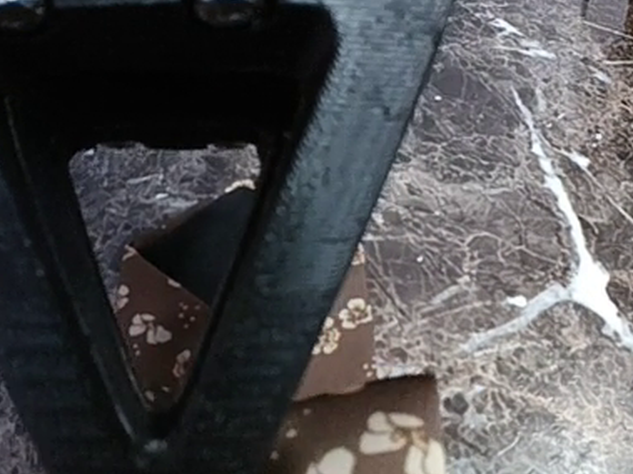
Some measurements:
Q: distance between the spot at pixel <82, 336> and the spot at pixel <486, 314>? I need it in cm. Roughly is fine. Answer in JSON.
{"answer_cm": 11}
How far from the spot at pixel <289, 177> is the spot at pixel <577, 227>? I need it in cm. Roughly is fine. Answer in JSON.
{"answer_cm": 13}
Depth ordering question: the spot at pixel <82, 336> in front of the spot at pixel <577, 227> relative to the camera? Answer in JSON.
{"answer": true}
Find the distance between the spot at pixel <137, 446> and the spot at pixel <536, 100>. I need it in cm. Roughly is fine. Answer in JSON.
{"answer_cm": 20}
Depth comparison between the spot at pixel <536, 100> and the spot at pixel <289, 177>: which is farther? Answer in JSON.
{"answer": "spot at pixel <536, 100>"}
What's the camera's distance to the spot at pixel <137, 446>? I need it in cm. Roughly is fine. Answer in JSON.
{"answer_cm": 6}
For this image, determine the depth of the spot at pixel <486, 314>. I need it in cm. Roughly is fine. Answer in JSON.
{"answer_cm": 15}
